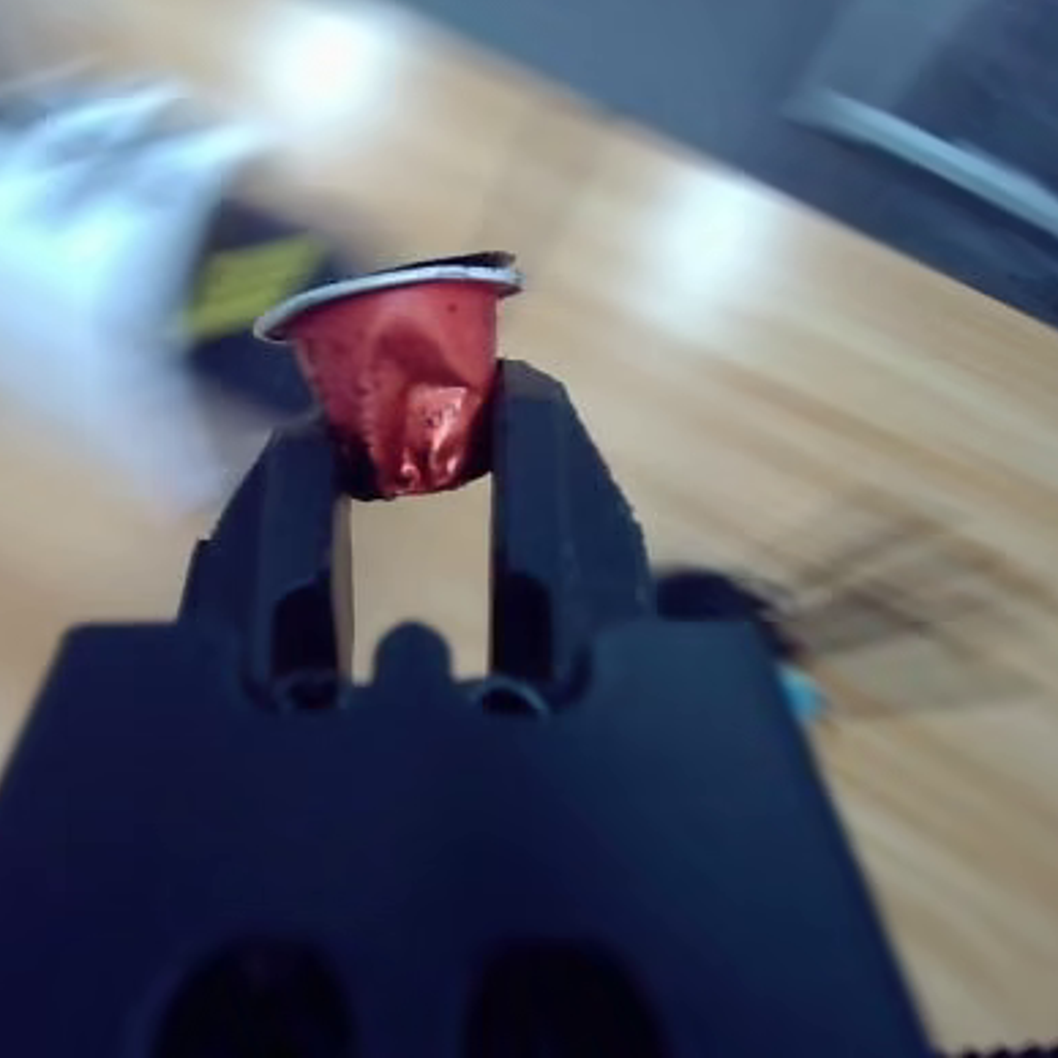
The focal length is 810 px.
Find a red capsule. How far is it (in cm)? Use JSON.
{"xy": [399, 347], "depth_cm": 10.1}
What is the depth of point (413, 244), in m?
0.537
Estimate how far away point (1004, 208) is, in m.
1.661
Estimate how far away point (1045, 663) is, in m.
0.481
